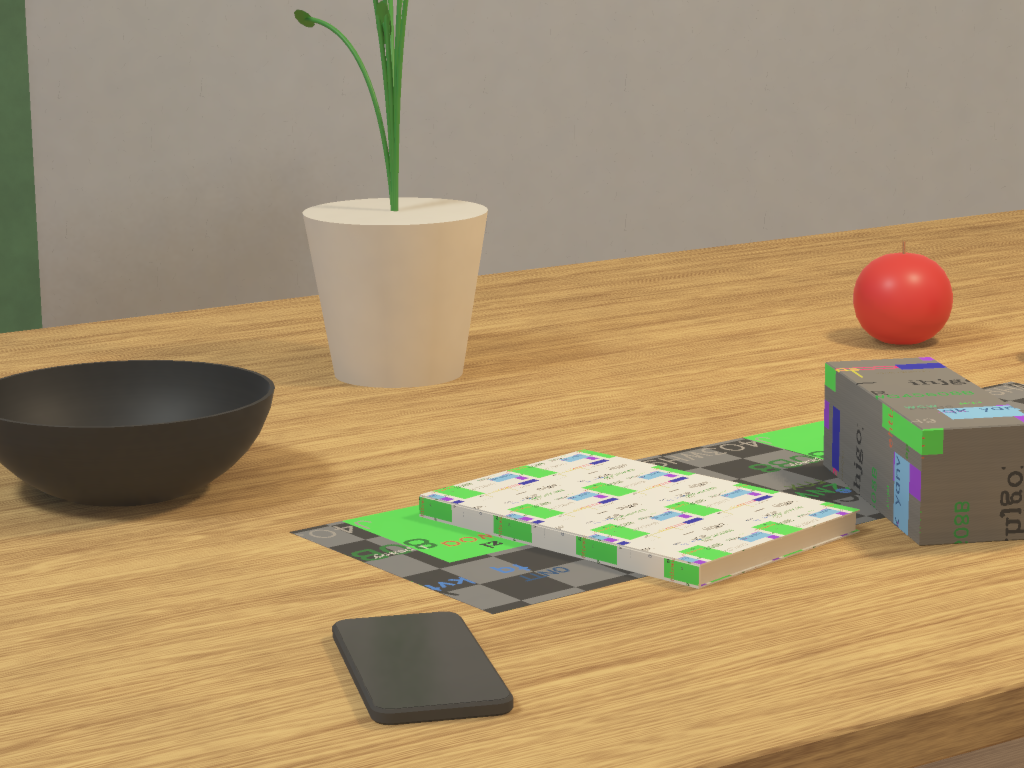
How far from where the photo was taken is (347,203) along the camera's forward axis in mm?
1930

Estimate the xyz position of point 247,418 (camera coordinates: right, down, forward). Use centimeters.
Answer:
(-16.7, 2.2, 152.5)

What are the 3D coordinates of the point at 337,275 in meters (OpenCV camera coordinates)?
(-0.134, -0.083, 1.849)

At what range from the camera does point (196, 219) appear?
437.0 cm

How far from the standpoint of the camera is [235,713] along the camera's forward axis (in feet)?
3.840

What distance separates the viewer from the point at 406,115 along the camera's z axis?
433.8 centimetres

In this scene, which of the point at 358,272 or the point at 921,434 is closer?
the point at 921,434

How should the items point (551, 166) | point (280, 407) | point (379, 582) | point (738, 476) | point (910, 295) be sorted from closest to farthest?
point (379, 582), point (738, 476), point (280, 407), point (910, 295), point (551, 166)

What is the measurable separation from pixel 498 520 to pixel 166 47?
2.985m

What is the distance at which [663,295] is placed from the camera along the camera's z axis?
2236mm

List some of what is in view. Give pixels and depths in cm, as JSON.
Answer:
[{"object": "phone", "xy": [420, 668], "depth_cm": 120.7}, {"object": "book", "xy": [641, 516], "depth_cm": 145.2}]

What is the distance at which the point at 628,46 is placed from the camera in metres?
4.320

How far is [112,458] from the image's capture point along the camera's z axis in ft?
4.861

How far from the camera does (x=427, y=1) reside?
4.294 m

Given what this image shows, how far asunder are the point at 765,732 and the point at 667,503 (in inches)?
13.94

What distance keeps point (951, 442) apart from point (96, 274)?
3143mm

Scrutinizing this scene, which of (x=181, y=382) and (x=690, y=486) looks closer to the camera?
(x=690, y=486)

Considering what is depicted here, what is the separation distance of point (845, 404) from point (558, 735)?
494 mm
